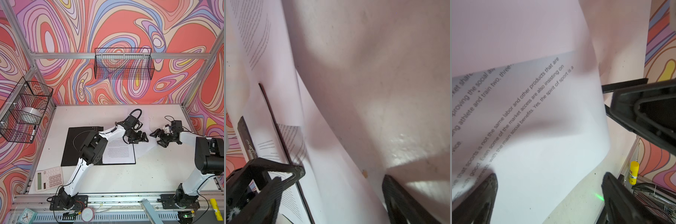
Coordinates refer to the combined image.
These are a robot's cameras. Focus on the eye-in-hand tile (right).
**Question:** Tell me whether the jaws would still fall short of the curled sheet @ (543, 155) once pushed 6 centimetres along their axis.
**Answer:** no

